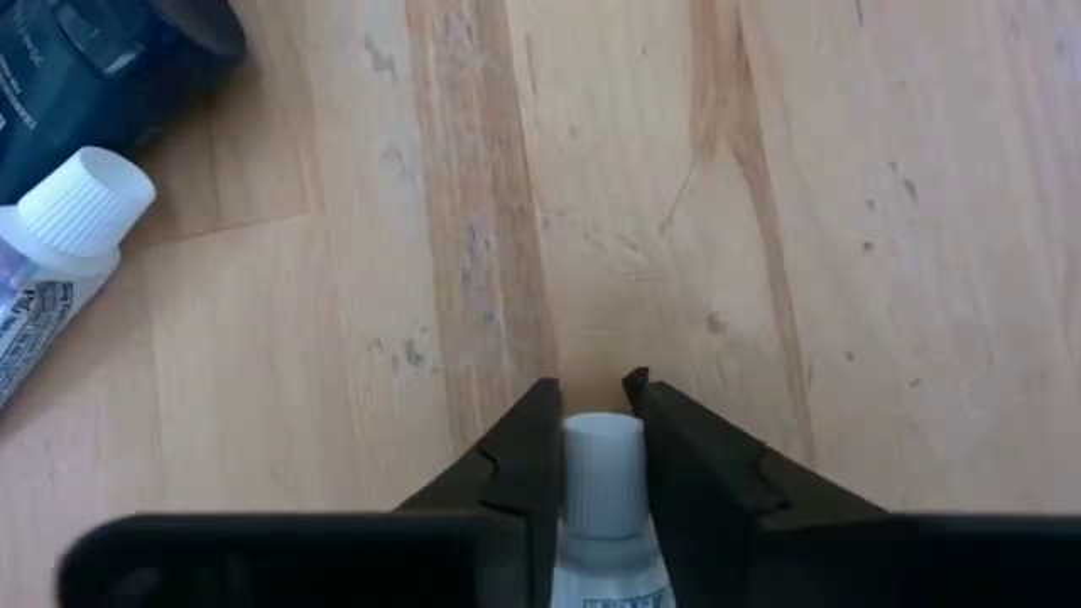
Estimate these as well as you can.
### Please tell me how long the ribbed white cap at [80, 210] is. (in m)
0.021

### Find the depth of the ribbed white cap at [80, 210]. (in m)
0.101

